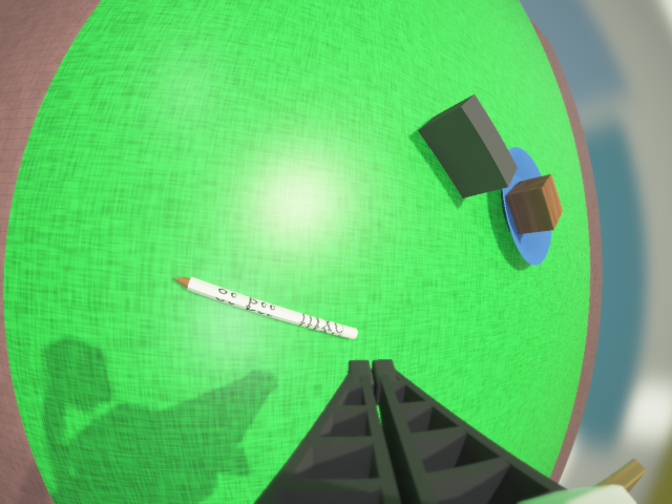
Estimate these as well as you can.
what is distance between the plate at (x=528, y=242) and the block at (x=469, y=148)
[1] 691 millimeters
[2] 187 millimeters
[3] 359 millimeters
2
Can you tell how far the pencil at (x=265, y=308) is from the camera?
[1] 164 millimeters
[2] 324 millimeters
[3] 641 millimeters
1
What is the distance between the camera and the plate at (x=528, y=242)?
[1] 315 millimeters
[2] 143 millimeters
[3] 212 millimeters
1
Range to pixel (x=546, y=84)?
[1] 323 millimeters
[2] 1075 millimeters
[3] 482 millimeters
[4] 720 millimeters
3
